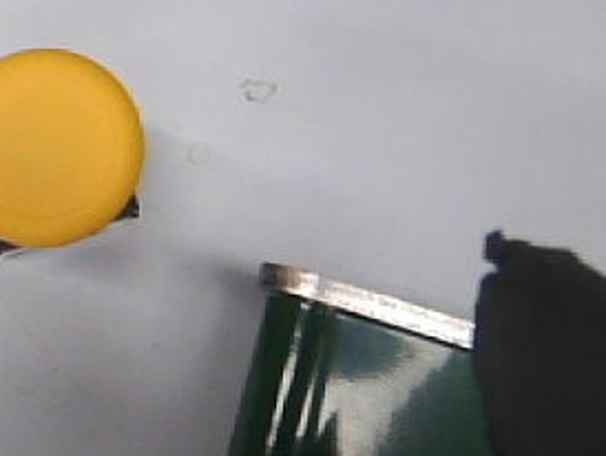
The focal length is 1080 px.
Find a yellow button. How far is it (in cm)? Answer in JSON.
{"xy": [45, 140], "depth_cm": 20.6}
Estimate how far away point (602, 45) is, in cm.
29.6
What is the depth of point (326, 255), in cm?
27.9
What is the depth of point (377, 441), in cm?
20.4
